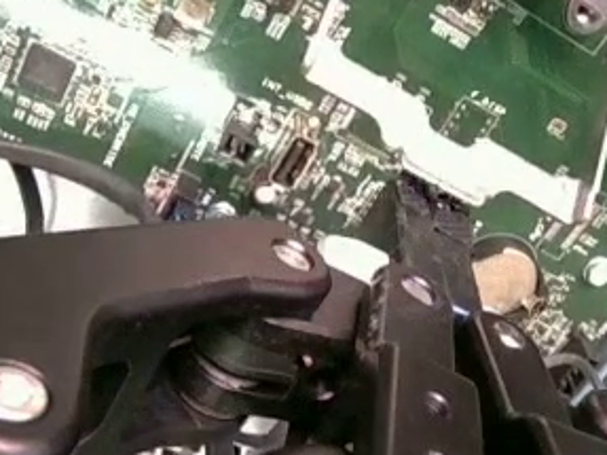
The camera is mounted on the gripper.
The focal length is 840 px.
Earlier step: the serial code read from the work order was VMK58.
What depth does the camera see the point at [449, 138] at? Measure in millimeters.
Roughly 205 millimetres.

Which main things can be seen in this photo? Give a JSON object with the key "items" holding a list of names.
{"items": ["green circuit board", "black gripper", "black cable", "square black chip"]}

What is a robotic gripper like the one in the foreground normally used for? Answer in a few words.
Grasping and moving objects

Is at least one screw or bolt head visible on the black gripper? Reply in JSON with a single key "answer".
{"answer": "yes"}

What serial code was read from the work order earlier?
The serial code read from the work order was VMK58.

